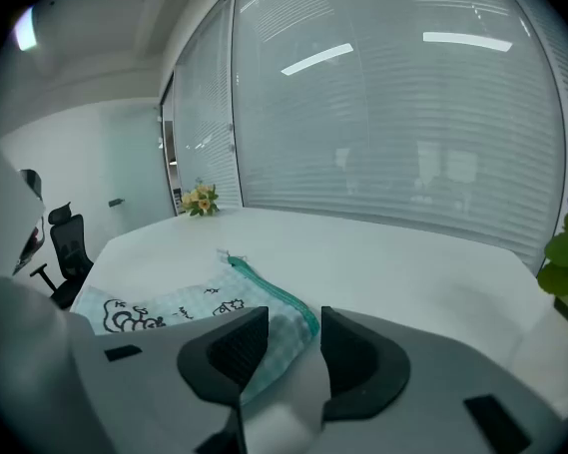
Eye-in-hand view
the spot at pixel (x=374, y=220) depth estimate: 0.367 m
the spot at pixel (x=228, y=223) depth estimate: 0.473 m
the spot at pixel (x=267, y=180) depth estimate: 0.580 m
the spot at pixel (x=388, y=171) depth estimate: 0.307 m
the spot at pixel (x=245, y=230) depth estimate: 0.385 m
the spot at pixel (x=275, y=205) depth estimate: 0.593 m
